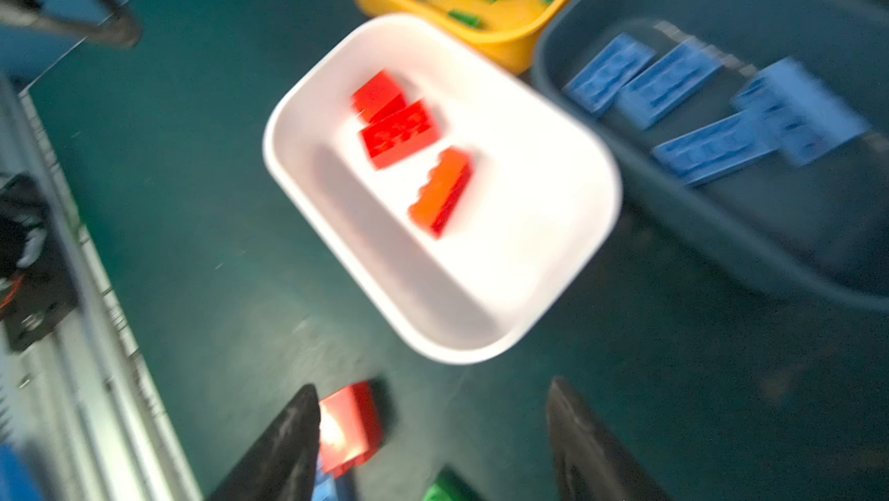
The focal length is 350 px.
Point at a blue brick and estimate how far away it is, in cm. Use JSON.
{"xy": [620, 61], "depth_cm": 28.1}
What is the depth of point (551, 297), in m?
0.190
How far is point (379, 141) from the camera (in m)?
0.302
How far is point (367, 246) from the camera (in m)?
0.280
